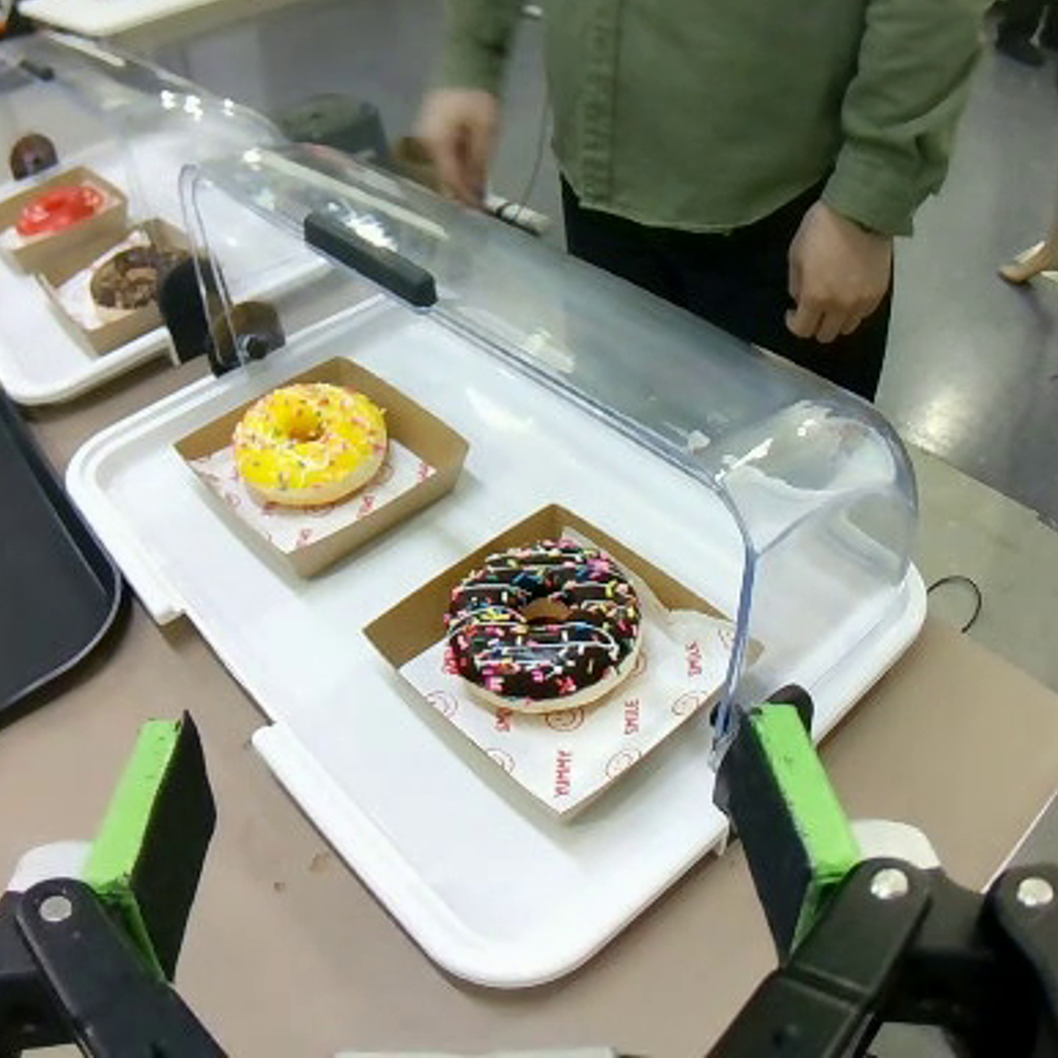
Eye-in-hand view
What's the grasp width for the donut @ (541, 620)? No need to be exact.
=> 9 centimeters
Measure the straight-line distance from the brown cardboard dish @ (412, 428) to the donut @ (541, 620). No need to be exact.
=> 19 centimeters
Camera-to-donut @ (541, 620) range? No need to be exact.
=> 46 centimeters
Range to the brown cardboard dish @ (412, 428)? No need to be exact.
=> 60 centimeters
